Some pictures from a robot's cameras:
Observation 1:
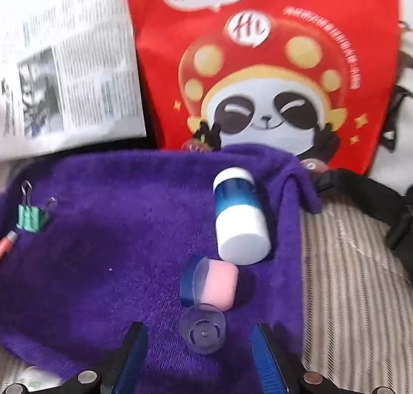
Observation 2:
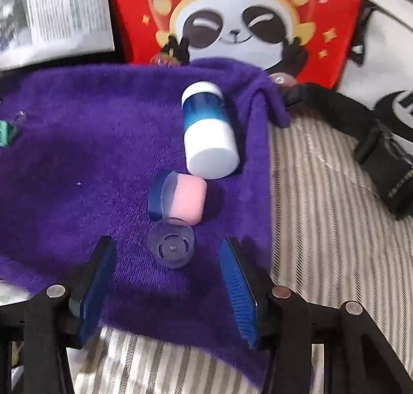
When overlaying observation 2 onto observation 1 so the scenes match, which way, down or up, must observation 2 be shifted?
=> down
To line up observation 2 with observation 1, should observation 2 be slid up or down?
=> down
